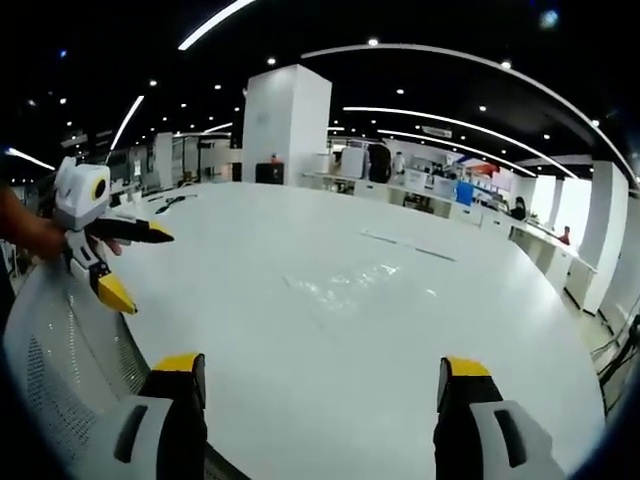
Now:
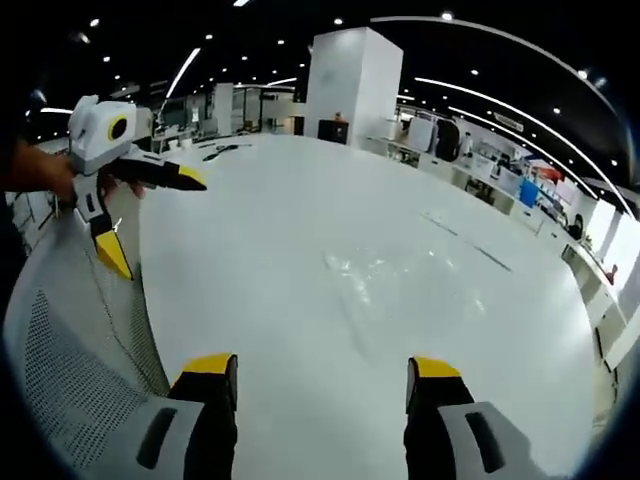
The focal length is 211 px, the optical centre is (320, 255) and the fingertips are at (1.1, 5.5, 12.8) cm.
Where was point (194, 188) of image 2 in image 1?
[163, 240]
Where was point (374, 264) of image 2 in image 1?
[331, 279]
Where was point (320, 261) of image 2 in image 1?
[282, 284]
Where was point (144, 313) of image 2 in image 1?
[135, 358]
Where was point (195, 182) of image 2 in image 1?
[164, 234]
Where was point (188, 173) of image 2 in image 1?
[157, 227]
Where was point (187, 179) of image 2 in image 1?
[157, 233]
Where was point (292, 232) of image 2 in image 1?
[253, 265]
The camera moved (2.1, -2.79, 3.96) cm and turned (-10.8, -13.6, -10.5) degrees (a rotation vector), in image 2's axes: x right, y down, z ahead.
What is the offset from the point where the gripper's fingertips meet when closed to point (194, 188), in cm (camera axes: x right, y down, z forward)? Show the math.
In image 1: (163, 240)
Lens distortion: too large to triangulate
Depth by eye ≈ 23.7 cm
Right of the camera ≈ -17.0 cm
Down from the camera ≈ -9.1 cm
From the fingertips = (right, down, depth) - fingertips = (-17.0, -9.1, 23.7) - (1.1, 5.5, 12.8) = (-18.1, -14.6, 10.9) cm
Would closing now pinch that exact spot? no
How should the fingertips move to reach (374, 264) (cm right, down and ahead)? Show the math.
In image 1: (331, 279)
Lens distortion: small
Without the rotation = (331, 279) rotated by (10.8, 13.6, 10.5) degrees = (381, 246)
Disparity in y = 246 - 264 = -18 px
Pixels from centre = 246 - 255 = -9 px
Depth = (focal length × move down - pixels from centre × move ahead) / disparity = (211 × (-2.79) - (-9) × 3.96) / (-18) = (-588.69 - (-35.64)) / (-18) = -553.05 / (-18) = 30.7 cm
Right of the camera = (x - centre x) × depth / focal length = (374 - 320) × 30.7 / 211 = 7.9 cm
Down from the camera = (y - centre y) × depth / focal length = (264 - 255) × 30.7 / 211 = 1.3 cm
From the fingertips = (right, down, depth) - fingertips = (7.9, 1.3, 30.7) - (1.1, 5.5, 12.8) = (6.8, -4.2, 17.9) cm
Would closing now pinch that exact spot? no
